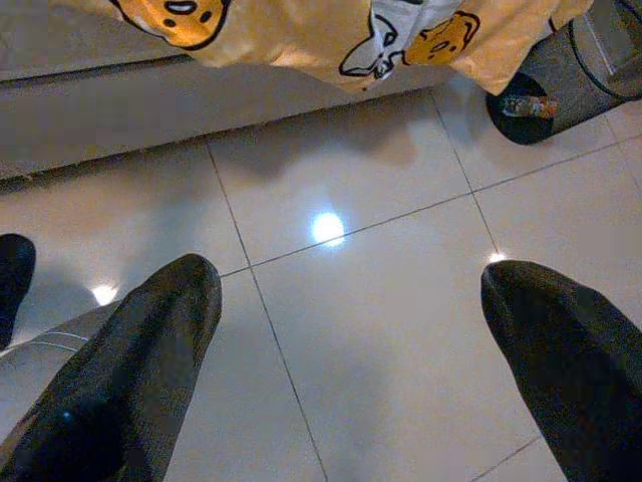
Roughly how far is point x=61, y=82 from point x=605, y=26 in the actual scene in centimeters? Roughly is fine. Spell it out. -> One hundred nineteen centimetres
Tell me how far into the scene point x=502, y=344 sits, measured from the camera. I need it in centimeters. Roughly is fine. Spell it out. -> Ten centimetres
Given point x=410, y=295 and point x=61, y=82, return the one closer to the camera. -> Point x=61, y=82
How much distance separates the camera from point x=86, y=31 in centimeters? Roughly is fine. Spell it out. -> Forty-two centimetres
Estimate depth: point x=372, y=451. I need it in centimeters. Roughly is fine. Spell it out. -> Seventy-four centimetres
